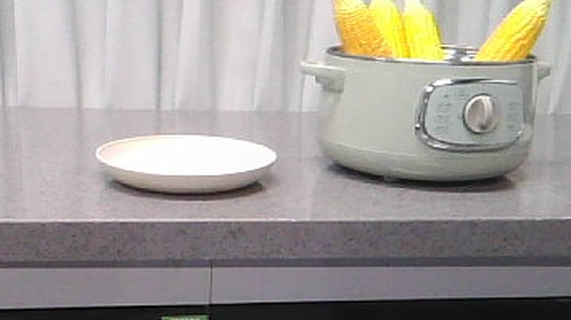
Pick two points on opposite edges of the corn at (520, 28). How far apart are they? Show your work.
Real span ≈ 4.3 cm
Edges: (505, 16), (535, 41)
Span in the image = √((535 - 505)² + (41 - 16)²) = 39 px
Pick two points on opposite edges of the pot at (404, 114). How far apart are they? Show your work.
Real span ≈ 22.6 cm
Edges: (320, 114), (533, 114)
Span in the image = 533 - 320 = 213 px
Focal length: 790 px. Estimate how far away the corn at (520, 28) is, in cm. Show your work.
Distance = focal length · real span / span in the image = 790 · 4.3 / 39 = 87.1 cm
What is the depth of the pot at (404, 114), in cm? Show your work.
Distance = focal length · real span / span in the image = 790 · 22.6 / 213 = 83.8 cm
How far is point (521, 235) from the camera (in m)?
0.761
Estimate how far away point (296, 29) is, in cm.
131.6
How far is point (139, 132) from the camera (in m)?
1.103
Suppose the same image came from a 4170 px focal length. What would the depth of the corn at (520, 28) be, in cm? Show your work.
Distance = focal length · real span / span in the image = 4170 · 4.3 / 39 = 459.8 cm
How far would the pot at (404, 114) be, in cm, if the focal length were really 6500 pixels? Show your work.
Distance = focal length · real span / span in the image = 6500 · 22.6 / 213 = 689.7 cm
